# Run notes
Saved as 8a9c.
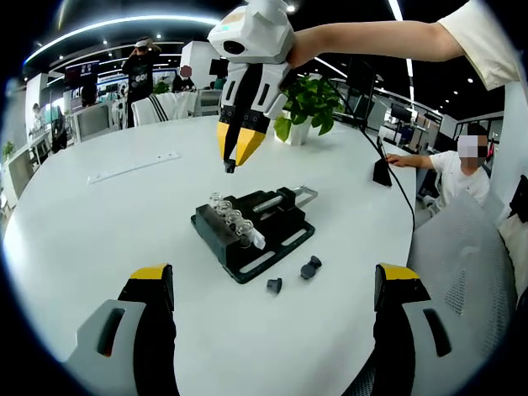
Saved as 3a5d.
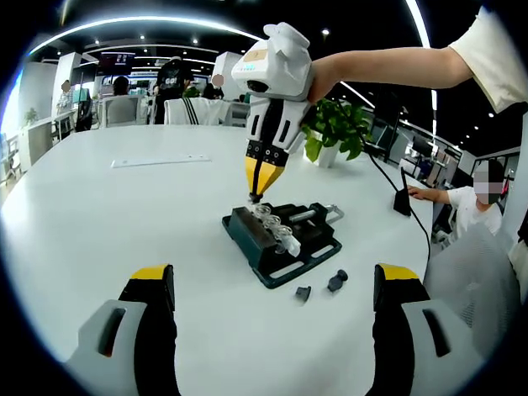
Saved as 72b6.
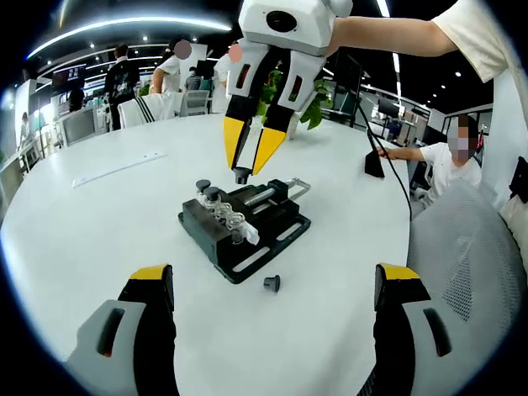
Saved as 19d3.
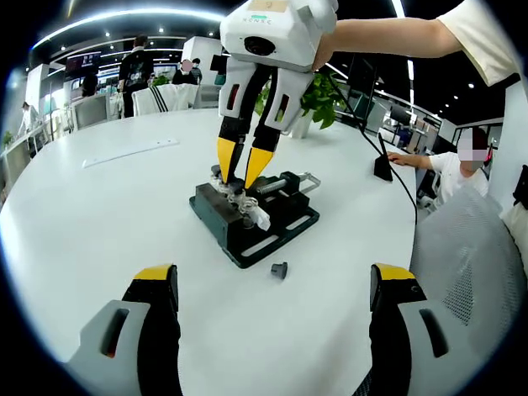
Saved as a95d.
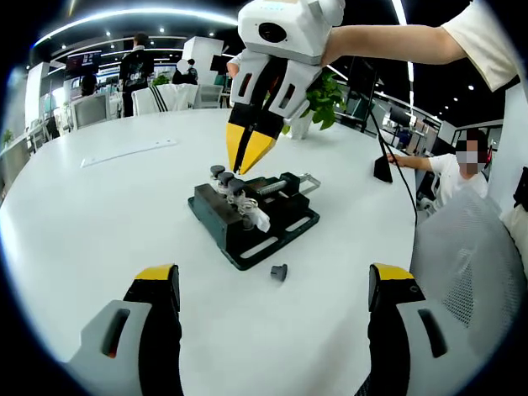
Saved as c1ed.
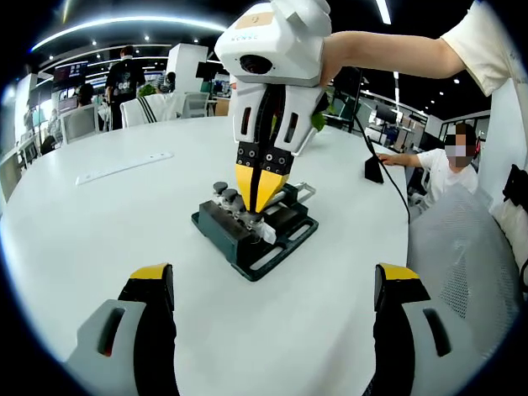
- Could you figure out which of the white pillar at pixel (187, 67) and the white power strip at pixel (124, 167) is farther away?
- Of the two, the white pillar at pixel (187, 67) and the white power strip at pixel (124, 167), the farther is the white pillar.
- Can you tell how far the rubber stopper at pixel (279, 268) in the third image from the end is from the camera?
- The depth at the rubber stopper at pixel (279, 268) in the third image from the end is 17.6 cm.
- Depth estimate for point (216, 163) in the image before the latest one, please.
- The distance from the camera to point (216, 163) in the image before the latest one comes out to 38.7 cm.
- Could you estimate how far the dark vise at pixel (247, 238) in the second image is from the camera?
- Along the camera's viewing axis, the dark vise at pixel (247, 238) in the second image is 21.6 cm out.
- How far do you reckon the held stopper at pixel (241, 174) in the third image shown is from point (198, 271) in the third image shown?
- The held stopper at pixel (241, 174) in the third image shown and point (198, 271) in the third image shown sit about 12.1 cm from each other.
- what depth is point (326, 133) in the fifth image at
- Point (326, 133) in the fifth image has a depth from the camera of 99.2 cm.
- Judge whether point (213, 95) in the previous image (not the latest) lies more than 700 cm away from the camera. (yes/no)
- no
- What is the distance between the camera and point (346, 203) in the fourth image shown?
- Point (346, 203) in the fourth image shown lies at roughly 33.5 cm from the camera.
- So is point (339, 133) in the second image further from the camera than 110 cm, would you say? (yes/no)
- no
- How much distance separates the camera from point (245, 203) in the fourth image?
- Along the camera's viewing axis, point (245, 203) in the fourth image is 20.0 cm out.
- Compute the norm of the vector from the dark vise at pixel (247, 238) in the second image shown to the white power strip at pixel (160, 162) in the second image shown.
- Going straight from the dark vise at pixel (247, 238) in the second image shown to the white power strip at pixel (160, 162) in the second image shown covers 37.3 cm.
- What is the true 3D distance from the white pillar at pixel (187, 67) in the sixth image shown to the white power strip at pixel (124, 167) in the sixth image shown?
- From the white pillar at pixel (187, 67) in the sixth image shown to the white power strip at pixel (124, 167) in the sixth image shown it is 536.6 cm.
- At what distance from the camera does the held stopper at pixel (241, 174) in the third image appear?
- Measured from the camera, the held stopper at pixel (241, 174) in the third image is 17.5 cm away.
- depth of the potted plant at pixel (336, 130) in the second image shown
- The potted plant at pixel (336, 130) in the second image shown appears at a camera distance of 61.3 cm.
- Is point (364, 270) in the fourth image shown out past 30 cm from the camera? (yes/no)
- no
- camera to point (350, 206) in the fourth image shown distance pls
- Point (350, 206) in the fourth image shown sits 32.7 cm from the camera.
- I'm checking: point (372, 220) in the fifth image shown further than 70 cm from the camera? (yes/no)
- no
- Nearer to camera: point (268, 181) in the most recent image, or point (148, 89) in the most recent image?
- In the comparison between point (268, 181) in the most recent image and point (148, 89) in the most recent image, the closer to the camera is point (268, 181) in the most recent image.
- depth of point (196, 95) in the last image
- The camera is separated from point (196, 95) in the last image by 291.7 cm.
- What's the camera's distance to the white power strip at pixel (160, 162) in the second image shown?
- The white power strip at pixel (160, 162) in the second image shown has a depth from the camera of 43.1 cm.
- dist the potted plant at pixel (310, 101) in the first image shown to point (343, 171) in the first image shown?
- From the potted plant at pixel (310, 101) in the first image shown to point (343, 171) in the first image shown it is 29.7 cm.
